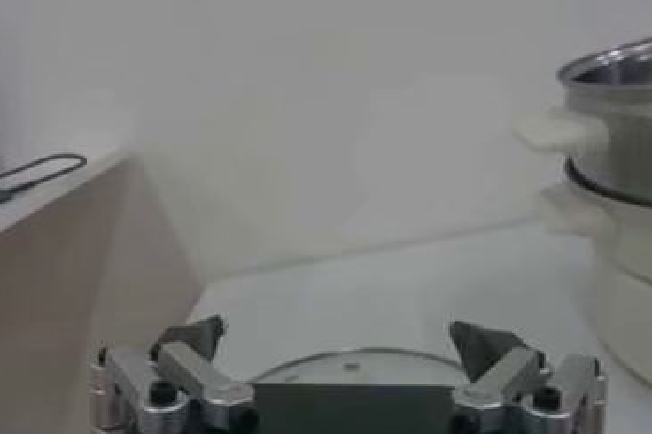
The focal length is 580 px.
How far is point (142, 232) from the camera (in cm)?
80.3
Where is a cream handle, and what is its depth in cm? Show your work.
Position in the image: (567, 133)
Opposite edges: (512, 126), (608, 135)
Apparent size = sqrt((608 - 512)^2 + (135 - 126)^2) = 96 px
Actual size: about 6.8 cm
Distance = focal length * actual size / apparent size = 580 * 6.8 / 96 = 41.1 cm
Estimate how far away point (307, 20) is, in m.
0.710
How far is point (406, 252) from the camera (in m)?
0.740
